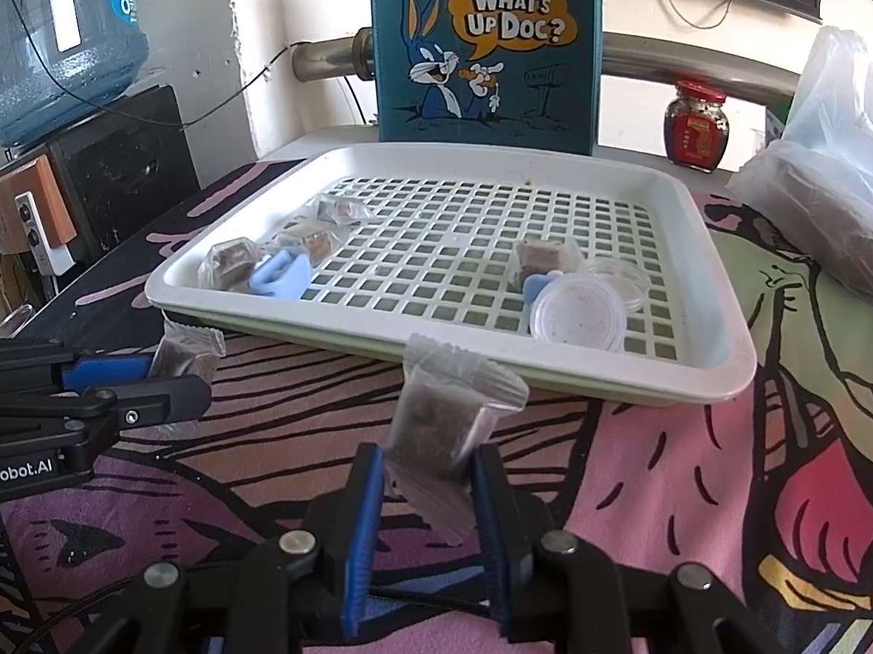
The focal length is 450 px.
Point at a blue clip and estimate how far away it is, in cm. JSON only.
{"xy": [283, 274], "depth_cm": 22.8}
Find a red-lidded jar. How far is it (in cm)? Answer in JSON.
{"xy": [693, 121], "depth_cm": 40.7}
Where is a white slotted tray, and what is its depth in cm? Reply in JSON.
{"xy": [427, 271], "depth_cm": 25.8}
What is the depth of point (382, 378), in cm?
21.0
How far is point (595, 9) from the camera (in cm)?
34.3
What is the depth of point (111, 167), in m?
0.403
